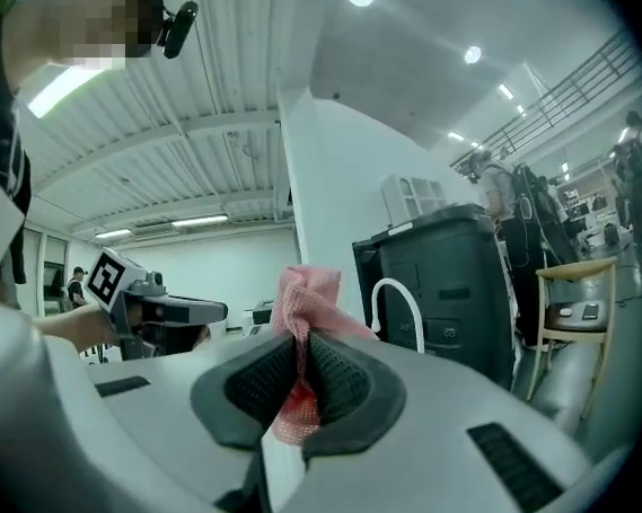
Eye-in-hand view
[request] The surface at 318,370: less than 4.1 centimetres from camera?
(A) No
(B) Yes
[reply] A
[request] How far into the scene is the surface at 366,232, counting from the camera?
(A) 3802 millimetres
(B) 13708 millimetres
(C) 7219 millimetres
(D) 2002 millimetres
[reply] D
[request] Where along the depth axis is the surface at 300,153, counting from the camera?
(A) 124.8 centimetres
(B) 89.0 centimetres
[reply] B
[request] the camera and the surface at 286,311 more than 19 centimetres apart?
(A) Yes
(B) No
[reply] B
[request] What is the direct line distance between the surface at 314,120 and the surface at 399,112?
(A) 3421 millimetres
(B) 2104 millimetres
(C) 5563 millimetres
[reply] A
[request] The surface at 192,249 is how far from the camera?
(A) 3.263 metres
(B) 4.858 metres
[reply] A
